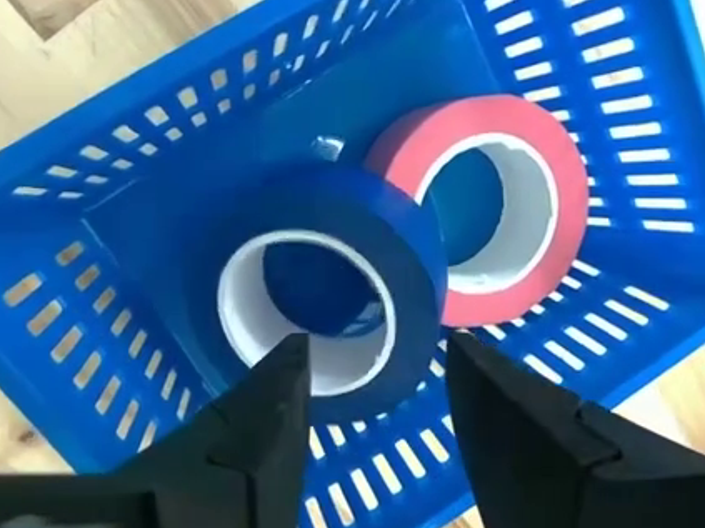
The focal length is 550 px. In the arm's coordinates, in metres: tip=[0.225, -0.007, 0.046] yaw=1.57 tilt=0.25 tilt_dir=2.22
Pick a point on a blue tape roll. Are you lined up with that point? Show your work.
Blue tape roll: pixel (384, 247)
Where the gripper would land: (342, 301)
Offset right in the image ≈ 0.001 m
Offset up in the image ≈ 0.022 m
Image right, in the arm's axes = (cos(yaw), sin(yaw)) = (cos(1.57), sin(1.57)) = (0.001, 1.000)
Image up, in the arm's axes = (-sin(yaw), cos(yaw)) = (-1.000, 0.001)
Move = offset right * image right + offset up * image up = 0.001 * (0.001, 1.000) + 0.022 * (-1.000, 0.001) = (-0.022, 0.001) m
Goal = tip + move = (0.225, -0.007) + (-0.022, 0.001) = (0.203, -0.006) m
Length of the move = sqrt((-0.022)^2 + 0.001^2) = 0.022 m
Lined up (within 0.02 m)? 0.022 >= 0.02, so no
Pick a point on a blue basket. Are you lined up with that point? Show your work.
Blue basket: pixel (9, 247)
Where the gripper would land: (342, 301)
Offset right in the image ≈ -0.077 m
Offset up in the image ≈ 0.021 m
Image right, in the arm's axes = (cos(yaw), sin(yaw)) = (cos(1.57), sin(1.57)) = (0.001, 1.000)
Image up, in the arm's axes = (-sin(yaw), cos(yaw)) = (-1.000, 0.001)
Move = offset right * image right + offset up * image up = -0.077 * (0.001, 1.000) + 0.021 * (-1.000, 0.001) = (-0.021, -0.077) m
Goal = tip + move = (0.225, -0.007) + (-0.021, -0.077) = (0.204, -0.084) m
Length of the move = sqrt((-0.021)^2 + (-0.077)^2) = 0.080 m
Lined up (within 0.02 m)? 0.080 >= 0.02, so no
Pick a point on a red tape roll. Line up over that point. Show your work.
Red tape roll: pixel (542, 164)
Where the gripper would land: (342, 301)
Offset right in the image ≈ 0.050 m
Offset up in the image ≈ 0.039 m
Image right, in the arm's axes = (cos(yaw), sin(yaw)) = (cos(1.57), sin(1.57)) = (0.001, 1.000)
Image up, in the arm's axes = (-sin(yaw), cos(yaw)) = (-1.000, 0.001)
Move = offset right * image right + offset up * image up = 0.050 * (0.001, 1.000) + 0.039 * (-1.000, 0.001) = (-0.039, 0.050) m
Goal = tip + move = (0.225, -0.007) + (-0.039, 0.050) = (0.186, 0.043) m
Length of the move = sqrt((-0.039)^2 + 0.050^2) = 0.063 m
Lined up already (within 0.02 m)? 0.063 >= 0.02, so no
